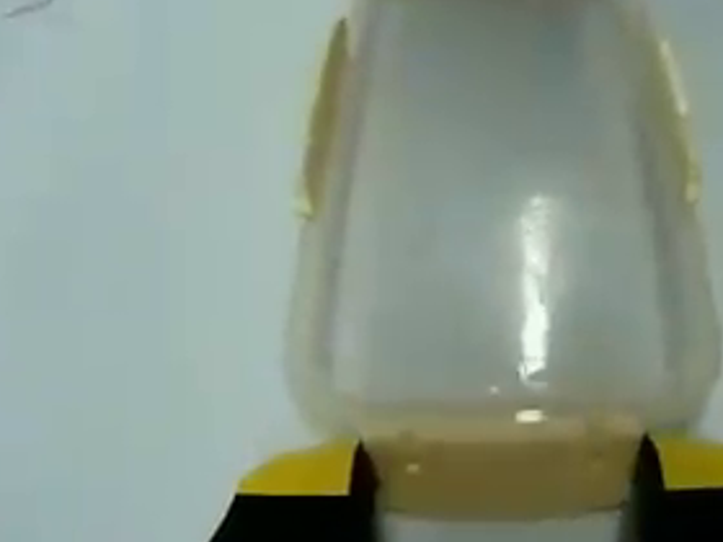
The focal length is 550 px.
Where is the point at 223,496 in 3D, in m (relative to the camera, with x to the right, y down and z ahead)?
(-0.042, 0.063, 0.143)

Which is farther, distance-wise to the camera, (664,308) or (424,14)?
(424,14)

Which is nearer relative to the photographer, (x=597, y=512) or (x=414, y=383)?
(x=597, y=512)

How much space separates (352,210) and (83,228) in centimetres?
11.2

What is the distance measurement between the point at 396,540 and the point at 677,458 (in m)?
0.072

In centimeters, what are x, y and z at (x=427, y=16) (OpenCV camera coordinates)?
(2.2, -9.6, 19.2)

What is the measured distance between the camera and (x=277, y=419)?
0.484 ft

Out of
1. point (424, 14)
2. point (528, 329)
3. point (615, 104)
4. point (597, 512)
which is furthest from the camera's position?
point (424, 14)

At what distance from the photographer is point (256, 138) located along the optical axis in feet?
0.623

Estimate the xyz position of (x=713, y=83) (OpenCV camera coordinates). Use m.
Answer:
(0.121, -0.064, 0.154)

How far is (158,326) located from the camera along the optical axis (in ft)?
0.555

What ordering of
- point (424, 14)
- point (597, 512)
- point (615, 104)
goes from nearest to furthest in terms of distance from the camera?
point (597, 512) < point (615, 104) < point (424, 14)

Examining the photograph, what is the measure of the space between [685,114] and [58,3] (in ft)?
1.172

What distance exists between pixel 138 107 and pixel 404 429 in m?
0.171

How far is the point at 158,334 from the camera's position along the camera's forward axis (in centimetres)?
16.8

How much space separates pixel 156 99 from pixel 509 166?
15.0 cm

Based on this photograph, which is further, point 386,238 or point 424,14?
point 424,14

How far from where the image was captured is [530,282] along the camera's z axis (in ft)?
0.466

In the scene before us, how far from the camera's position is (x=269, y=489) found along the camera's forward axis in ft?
0.312

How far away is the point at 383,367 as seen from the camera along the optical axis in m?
0.143

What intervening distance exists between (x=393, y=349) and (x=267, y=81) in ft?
0.385

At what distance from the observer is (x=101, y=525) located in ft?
0.484

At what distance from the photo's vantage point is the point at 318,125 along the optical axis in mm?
182
